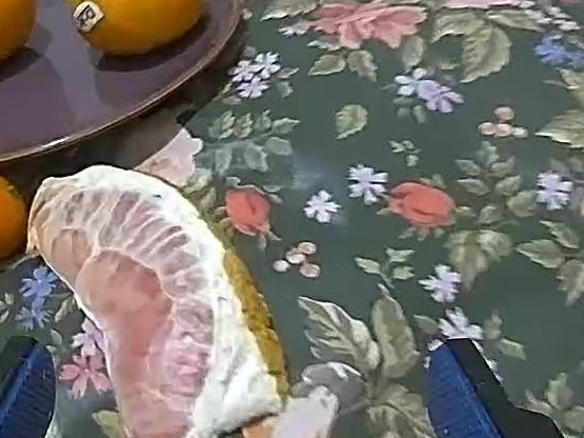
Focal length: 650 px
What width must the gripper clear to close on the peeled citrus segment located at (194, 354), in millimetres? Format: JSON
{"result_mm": 48}
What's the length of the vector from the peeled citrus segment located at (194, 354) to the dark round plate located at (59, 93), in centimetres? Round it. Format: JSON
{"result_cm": 16}
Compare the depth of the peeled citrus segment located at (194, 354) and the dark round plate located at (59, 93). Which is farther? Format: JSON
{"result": "dark round plate"}
